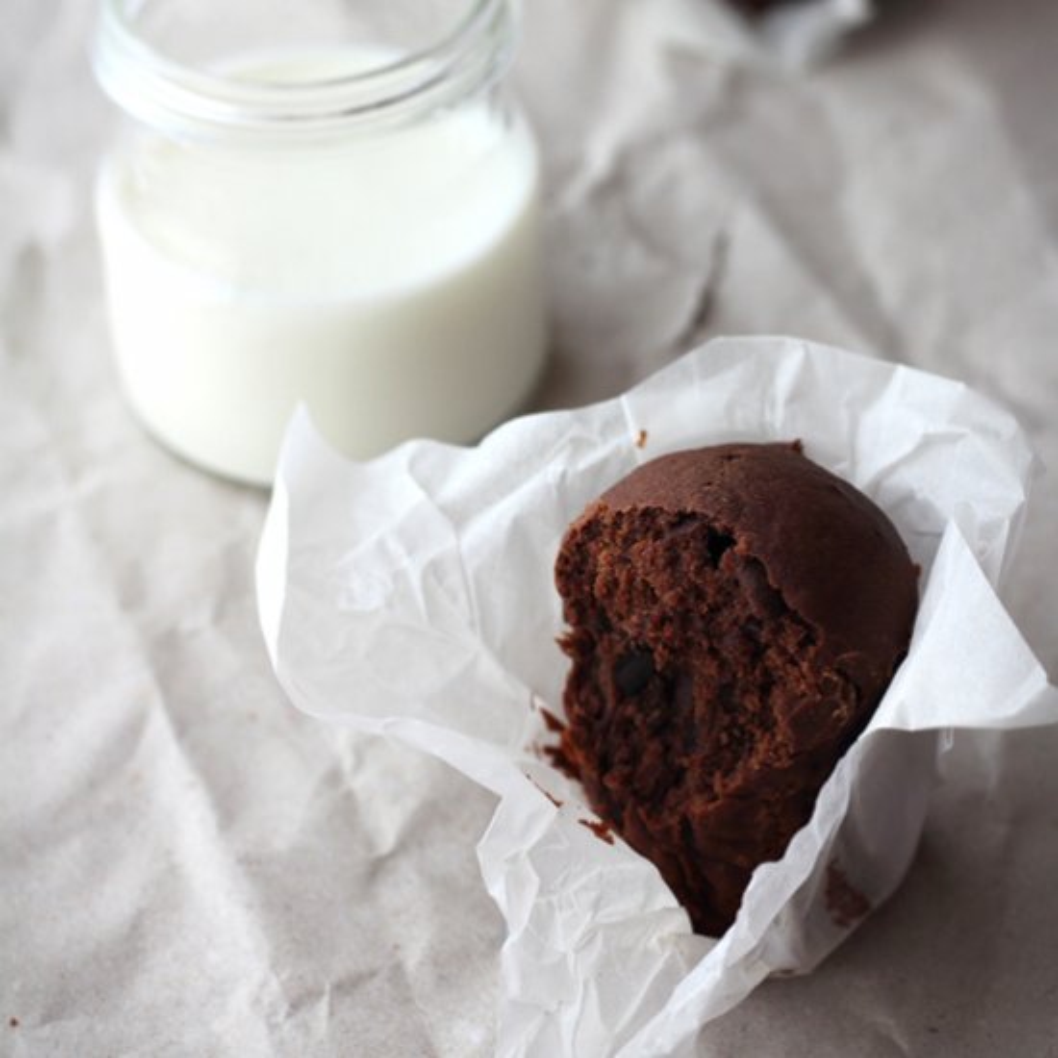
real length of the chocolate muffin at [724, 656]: 0.067 metres
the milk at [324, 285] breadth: 0.071 metres
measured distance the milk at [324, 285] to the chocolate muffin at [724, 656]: 0.107 metres
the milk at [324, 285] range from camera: 0.425 metres
